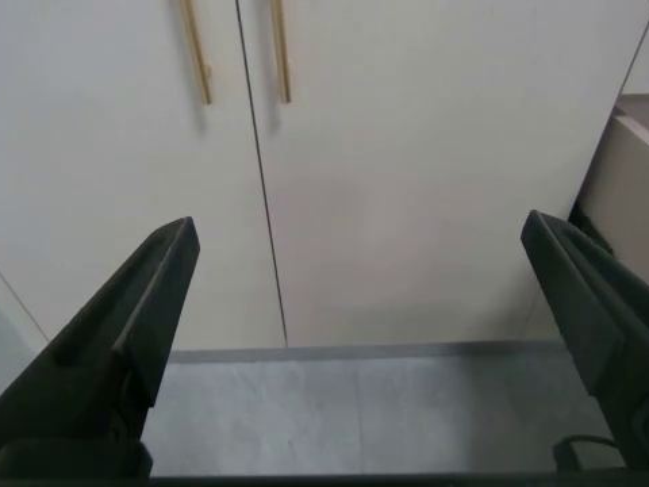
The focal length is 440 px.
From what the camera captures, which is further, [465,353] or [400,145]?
[465,353]

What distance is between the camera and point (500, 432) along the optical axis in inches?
28.03

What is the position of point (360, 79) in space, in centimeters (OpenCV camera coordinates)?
(3.5, -16.4, 43.9)

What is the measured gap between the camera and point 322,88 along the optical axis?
1.457 feet

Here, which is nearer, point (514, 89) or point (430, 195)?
point (514, 89)

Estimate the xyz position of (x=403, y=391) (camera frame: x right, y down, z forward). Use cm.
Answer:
(13.9, 26.1, 76.9)

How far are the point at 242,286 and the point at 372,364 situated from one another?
1.058 feet

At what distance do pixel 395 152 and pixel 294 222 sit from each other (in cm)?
15.2

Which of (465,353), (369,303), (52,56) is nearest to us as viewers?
(52,56)

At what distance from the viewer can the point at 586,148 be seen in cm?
50.0

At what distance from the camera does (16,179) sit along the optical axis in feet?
1.649

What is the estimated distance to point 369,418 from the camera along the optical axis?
0.732m

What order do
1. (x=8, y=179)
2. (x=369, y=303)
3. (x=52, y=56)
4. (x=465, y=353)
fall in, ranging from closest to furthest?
(x=52, y=56)
(x=8, y=179)
(x=369, y=303)
(x=465, y=353)

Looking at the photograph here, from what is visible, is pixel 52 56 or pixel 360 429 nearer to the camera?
pixel 52 56

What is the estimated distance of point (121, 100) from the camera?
0.446 m

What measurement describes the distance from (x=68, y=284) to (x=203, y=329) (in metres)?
0.198

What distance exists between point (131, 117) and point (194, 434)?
1.684 feet

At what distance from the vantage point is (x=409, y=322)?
2.266 ft

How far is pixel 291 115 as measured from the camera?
46.1cm

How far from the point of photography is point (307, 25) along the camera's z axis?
40.5 centimetres

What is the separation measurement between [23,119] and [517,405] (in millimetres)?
816

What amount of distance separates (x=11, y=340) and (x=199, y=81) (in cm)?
53.2

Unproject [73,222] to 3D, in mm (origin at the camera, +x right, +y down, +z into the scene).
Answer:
(-310, -26, 543)
